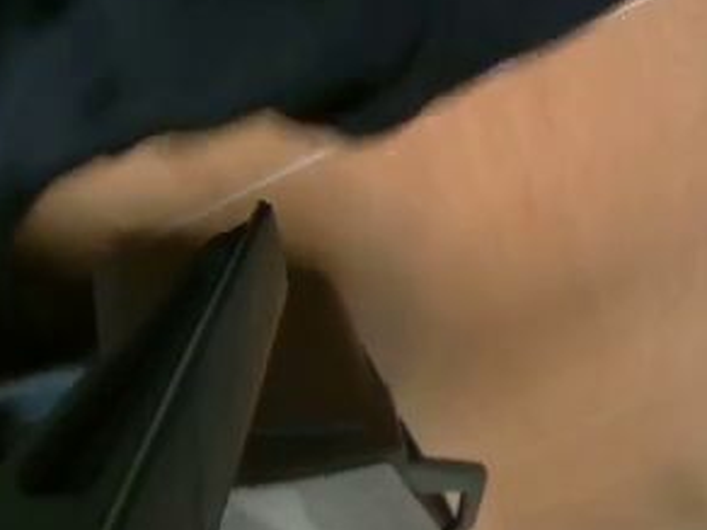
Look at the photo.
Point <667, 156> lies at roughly 68.6 cm from the camera.
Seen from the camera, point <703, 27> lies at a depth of 58.2 cm.
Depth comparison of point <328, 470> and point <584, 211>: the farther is point <584, 211>.
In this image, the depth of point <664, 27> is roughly 56.9 cm.
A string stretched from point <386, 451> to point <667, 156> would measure 39.7 cm.
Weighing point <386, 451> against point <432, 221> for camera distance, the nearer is point <386, 451>.
